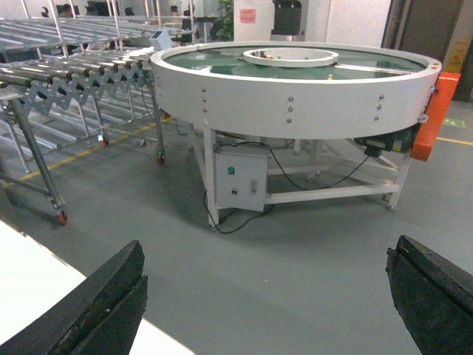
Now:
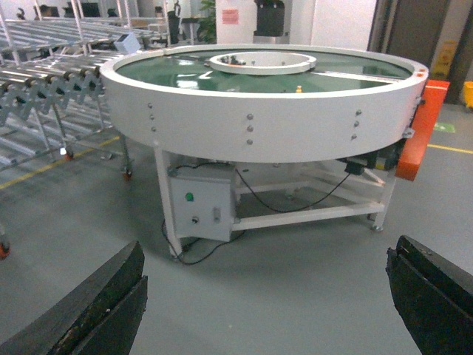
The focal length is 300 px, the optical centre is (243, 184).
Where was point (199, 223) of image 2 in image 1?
[238, 194]
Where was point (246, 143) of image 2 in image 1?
[286, 122]
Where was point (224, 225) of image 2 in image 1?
[259, 196]
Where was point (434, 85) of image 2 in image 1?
[447, 76]
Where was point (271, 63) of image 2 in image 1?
[295, 59]
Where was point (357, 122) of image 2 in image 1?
[380, 105]
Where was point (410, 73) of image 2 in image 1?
[424, 67]
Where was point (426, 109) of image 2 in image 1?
[438, 97]
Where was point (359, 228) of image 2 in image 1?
[375, 207]
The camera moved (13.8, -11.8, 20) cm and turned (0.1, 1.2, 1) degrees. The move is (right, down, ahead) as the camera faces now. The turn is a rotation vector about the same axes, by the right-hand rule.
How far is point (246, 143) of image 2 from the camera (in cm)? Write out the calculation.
Match in image 1: (286, 122)
Lens distortion: small
Corrected for the turn = (286, 122) rotated by (-0.1, -1.2, -1) degrees = (279, 122)
Parallax in x = 279 - 246 = 33 px
Pixels from centre = 279 - 243 = 36 px
Depth = (focal length * move right - pixels from centre * move ahead) / parallax = (300 * 13.8 - 36 * 20) / 33 = (4140 - 720) / 33 = 3420 / 33 = 103.6 cm
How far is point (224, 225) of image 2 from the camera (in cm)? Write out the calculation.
Match in image 1: (259, 196)
Lens distortion: small
Corrected for the turn = (259, 196) rotated by (-0.1, -1.2, -1) degrees = (253, 196)
Parallax in x = 253 - 224 = 29 px
Pixels from centre = 253 - 243 = 10 px
Depth = (focal length * move right - pixels from centre * move ahead) / parallax = (300 * 13.8 - 10 * 20) / 29 = (4140 - 200) / 29 = 3940 / 29 = 135.9 cm
